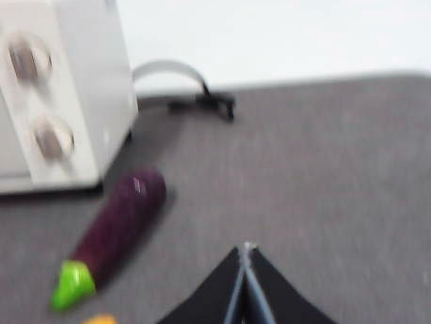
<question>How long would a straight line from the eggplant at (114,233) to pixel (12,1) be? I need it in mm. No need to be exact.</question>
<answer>200</answer>
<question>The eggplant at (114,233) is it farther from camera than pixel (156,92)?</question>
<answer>no</answer>
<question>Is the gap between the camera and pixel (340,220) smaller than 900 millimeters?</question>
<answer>yes</answer>
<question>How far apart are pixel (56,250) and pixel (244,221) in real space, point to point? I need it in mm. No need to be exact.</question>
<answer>166</answer>
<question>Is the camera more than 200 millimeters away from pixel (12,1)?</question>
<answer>yes</answer>
